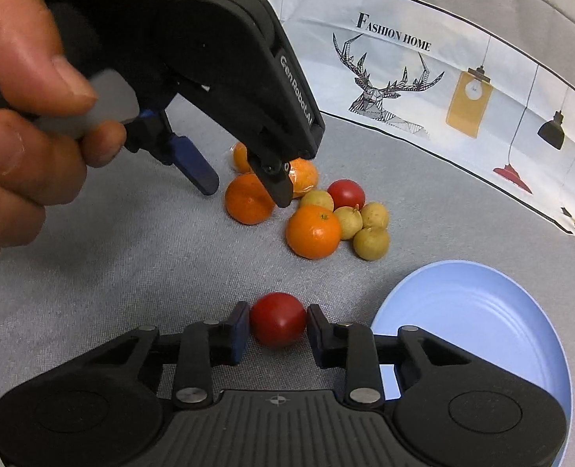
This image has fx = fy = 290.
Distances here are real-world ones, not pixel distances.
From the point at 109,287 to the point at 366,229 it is 18.7 centimetres.
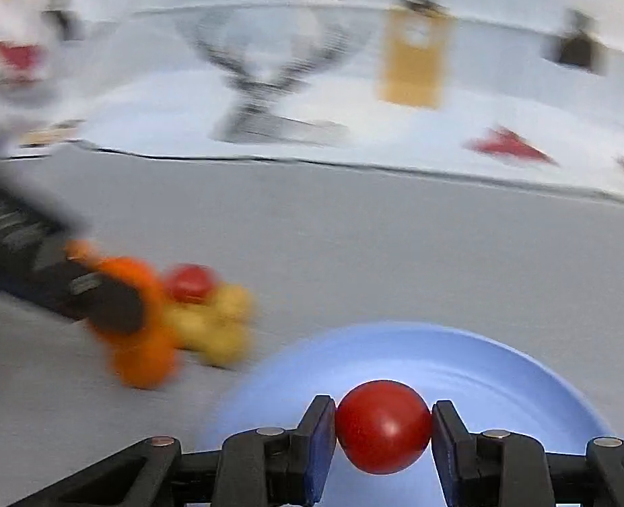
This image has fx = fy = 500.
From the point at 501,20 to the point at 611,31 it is 11.9 centimetres.
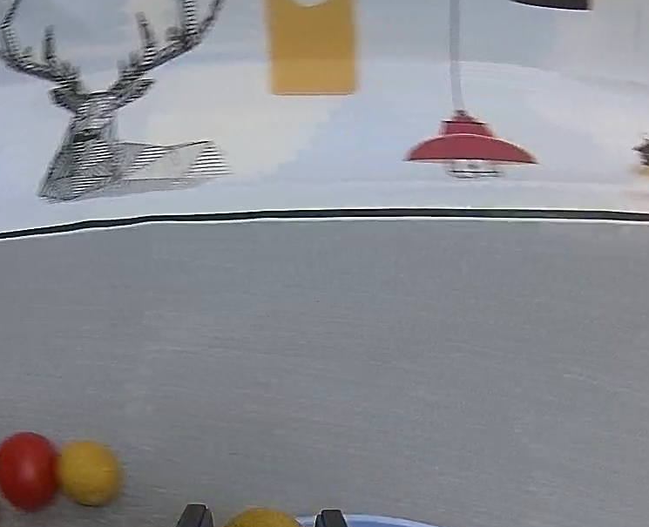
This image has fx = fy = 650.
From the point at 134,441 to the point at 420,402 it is 12.6 centimetres.
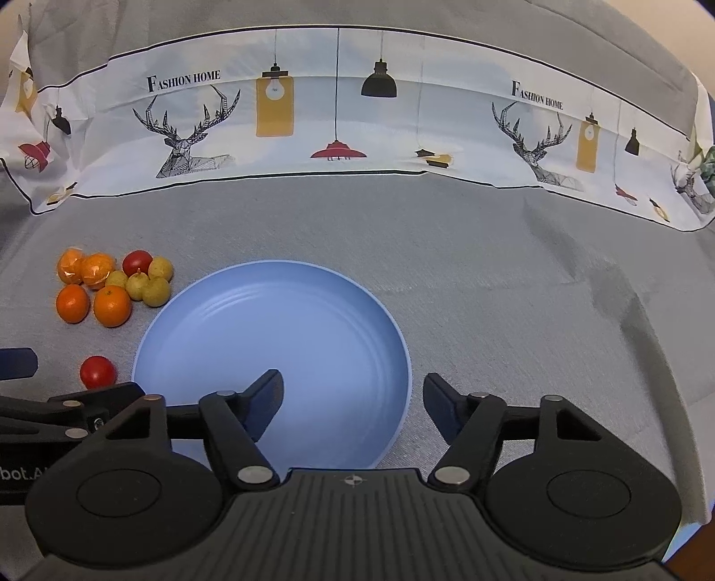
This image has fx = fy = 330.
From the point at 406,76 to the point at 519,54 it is 21.8 centimetres.
